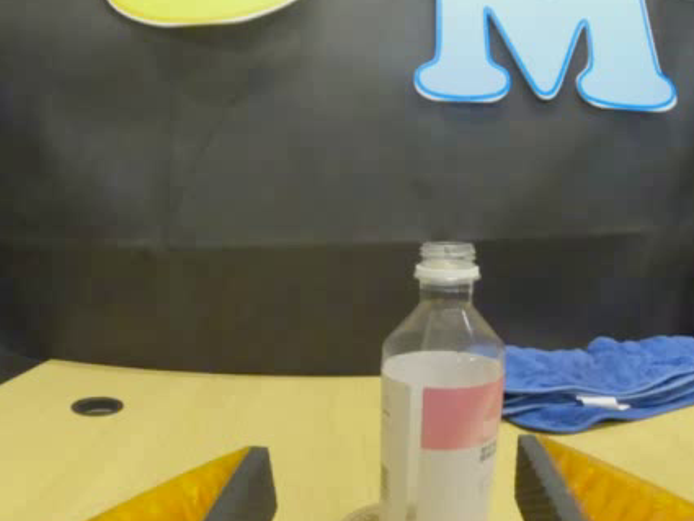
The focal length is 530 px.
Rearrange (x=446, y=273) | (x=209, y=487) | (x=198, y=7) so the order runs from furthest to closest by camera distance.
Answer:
1. (x=198, y=7)
2. (x=446, y=273)
3. (x=209, y=487)

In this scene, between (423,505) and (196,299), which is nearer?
(423,505)

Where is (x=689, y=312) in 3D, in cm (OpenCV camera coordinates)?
(50.5, 9.9, 65.2)

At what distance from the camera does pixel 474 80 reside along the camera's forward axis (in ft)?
1.942

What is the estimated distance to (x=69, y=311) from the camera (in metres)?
0.595

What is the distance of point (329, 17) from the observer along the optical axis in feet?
1.887

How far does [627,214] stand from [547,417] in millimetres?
343

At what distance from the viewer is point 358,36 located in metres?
0.580

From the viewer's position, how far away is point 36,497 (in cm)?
30.4

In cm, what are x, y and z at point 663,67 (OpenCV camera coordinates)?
(46.2, -31.3, 61.1)

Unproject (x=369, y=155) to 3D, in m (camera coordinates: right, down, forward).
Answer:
(0.026, -0.138, 0.595)

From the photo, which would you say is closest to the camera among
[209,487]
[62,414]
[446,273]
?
[209,487]

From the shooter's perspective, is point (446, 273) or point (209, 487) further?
point (446, 273)

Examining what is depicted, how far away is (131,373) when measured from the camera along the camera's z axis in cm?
61.7

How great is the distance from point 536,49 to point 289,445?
59.7cm

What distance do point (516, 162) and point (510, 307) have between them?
20.6 cm

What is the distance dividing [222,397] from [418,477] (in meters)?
0.366

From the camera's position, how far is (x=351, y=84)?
58.6 centimetres

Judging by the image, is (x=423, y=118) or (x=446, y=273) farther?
(x=423, y=118)

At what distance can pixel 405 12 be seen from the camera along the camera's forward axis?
1.904 feet

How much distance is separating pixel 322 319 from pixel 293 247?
102 mm

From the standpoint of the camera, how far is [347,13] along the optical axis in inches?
22.68

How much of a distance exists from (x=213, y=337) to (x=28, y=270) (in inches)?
10.38
